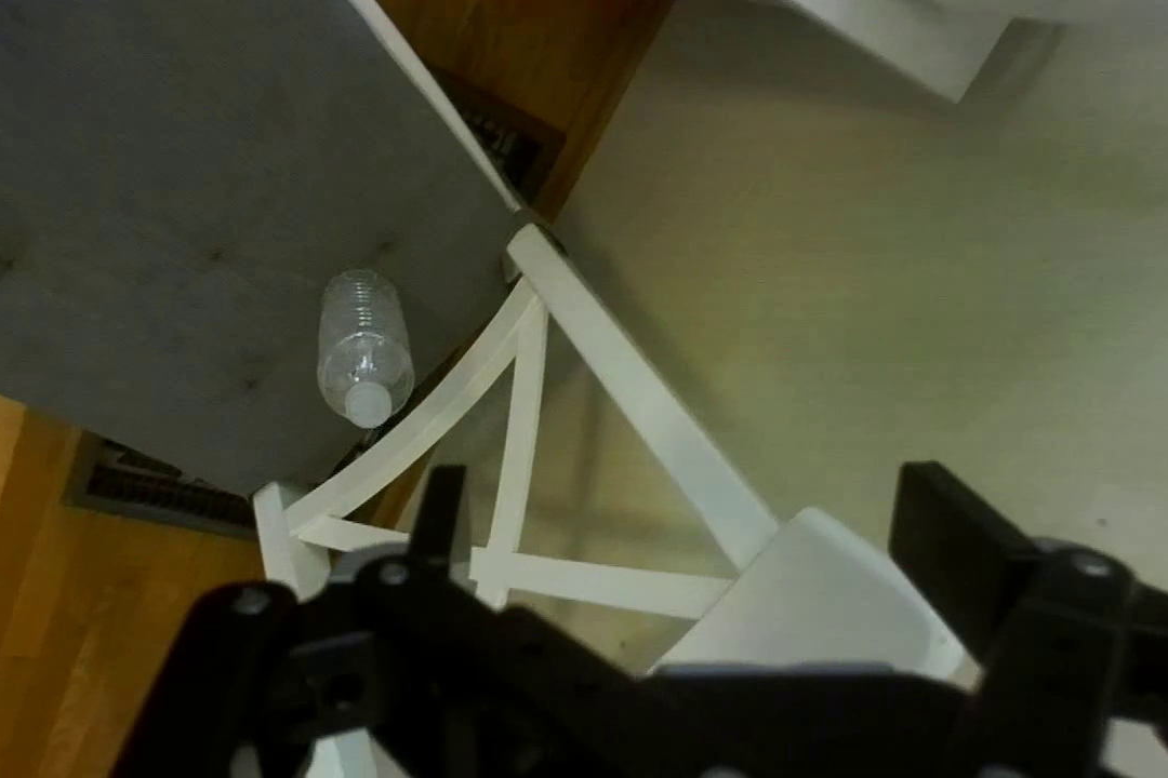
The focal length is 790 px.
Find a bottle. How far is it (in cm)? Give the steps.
Location: (366, 358)
Edges: (319, 349), (408, 349)
Size in pixels = 408 - 319 = 89 px
Physical size ≈ 5.7 cm
Distance from the camera = focal length × physical size / size in pixels = 790 × 5.7 / 89 = 50.6 cm
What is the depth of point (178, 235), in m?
0.594
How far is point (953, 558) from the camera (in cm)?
13.7
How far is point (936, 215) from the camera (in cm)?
57.3
